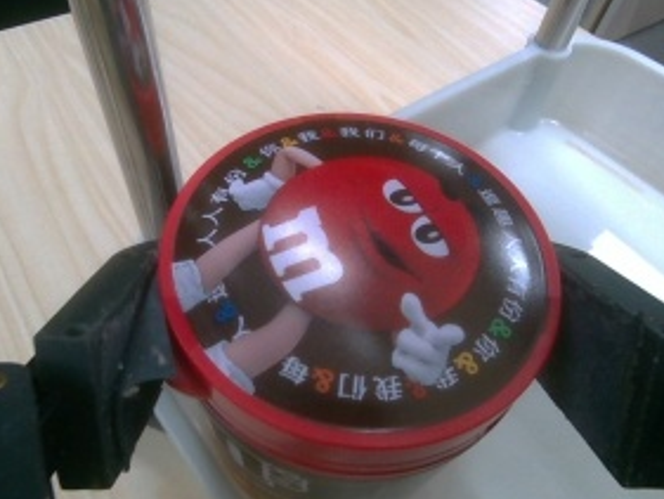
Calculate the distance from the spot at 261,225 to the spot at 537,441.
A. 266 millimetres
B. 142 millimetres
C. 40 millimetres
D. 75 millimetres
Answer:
B
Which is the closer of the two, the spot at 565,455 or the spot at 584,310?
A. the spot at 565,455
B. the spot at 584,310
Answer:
B
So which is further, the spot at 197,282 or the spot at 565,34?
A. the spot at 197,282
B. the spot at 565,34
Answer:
B
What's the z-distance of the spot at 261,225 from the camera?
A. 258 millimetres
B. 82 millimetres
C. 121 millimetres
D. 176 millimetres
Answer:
B
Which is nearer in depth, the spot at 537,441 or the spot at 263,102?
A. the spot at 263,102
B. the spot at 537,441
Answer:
B
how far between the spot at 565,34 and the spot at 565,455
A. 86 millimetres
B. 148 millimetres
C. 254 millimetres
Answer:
B
